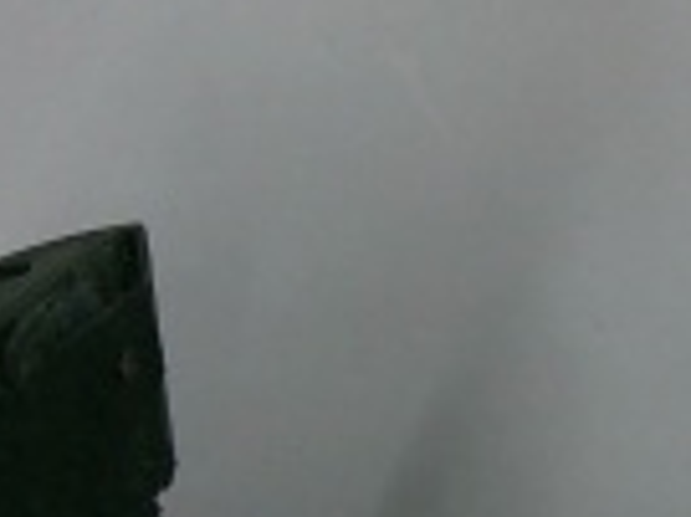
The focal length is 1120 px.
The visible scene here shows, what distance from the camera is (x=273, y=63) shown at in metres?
0.158

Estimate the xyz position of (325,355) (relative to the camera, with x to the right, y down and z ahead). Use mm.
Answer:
(-2, 12, 139)

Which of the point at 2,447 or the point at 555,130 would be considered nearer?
the point at 2,447

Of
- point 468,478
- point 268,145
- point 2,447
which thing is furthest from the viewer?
point 268,145

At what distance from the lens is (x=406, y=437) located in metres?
0.133

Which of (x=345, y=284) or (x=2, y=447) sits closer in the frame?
(x=2, y=447)

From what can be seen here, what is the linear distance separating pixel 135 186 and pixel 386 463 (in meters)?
0.049

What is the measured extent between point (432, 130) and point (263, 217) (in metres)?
0.025

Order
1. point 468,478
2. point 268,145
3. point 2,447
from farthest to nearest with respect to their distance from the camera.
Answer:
point 268,145 → point 468,478 → point 2,447

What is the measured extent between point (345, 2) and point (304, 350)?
5.2 centimetres

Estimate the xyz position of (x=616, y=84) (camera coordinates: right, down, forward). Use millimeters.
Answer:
(37, -24, 150)

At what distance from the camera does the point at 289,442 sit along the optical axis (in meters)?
0.135

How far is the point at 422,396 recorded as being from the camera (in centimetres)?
13.5

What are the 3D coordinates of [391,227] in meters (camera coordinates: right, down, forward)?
(0.006, -0.004, 0.145)

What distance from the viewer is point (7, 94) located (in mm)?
161

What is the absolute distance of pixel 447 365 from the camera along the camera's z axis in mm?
136

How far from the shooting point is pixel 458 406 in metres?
0.134

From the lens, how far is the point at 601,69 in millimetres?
151

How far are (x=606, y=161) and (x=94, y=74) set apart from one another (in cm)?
7.0

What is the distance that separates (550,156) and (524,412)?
0.036 m

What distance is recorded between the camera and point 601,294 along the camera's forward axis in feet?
0.450

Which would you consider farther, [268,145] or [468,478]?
[268,145]
